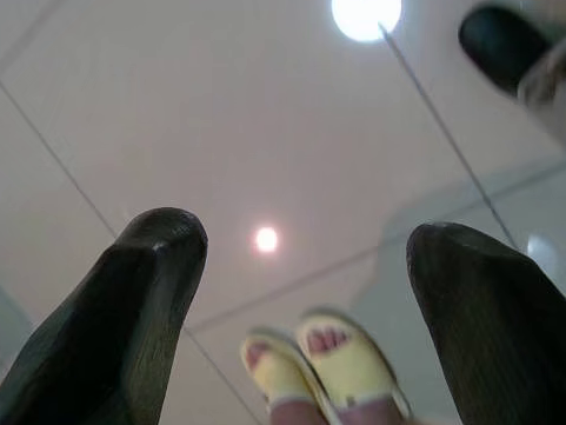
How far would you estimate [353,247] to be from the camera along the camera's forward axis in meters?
0.73

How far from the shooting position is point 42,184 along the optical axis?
889mm

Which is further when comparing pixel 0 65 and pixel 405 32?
pixel 0 65

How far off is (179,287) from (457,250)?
5.0cm

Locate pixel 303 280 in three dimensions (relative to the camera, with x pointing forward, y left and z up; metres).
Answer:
(0.789, -0.031, -0.111)

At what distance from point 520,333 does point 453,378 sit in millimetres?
25

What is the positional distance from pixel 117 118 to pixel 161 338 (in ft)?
2.63

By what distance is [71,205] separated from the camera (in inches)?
34.95

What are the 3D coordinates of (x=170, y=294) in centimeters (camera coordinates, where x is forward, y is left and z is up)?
(8.0, 1.9, -1.4)

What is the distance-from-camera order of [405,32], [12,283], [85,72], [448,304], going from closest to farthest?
1. [448,304]
2. [405,32]
3. [85,72]
4. [12,283]

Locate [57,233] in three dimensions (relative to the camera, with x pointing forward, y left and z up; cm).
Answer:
(93.6, 44.8, -4.2)

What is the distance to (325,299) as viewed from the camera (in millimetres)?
784

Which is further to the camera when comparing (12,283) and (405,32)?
(12,283)

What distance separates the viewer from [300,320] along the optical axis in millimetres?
823

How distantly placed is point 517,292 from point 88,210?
2.974ft

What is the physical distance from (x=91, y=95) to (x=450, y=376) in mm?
836

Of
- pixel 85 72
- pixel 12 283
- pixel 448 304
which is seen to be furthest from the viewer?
pixel 12 283

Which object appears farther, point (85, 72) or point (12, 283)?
point (12, 283)

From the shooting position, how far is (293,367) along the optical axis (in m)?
0.80

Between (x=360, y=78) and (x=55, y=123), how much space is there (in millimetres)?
557

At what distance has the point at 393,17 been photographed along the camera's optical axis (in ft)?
2.01

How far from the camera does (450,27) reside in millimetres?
599

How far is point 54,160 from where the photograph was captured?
0.88 metres
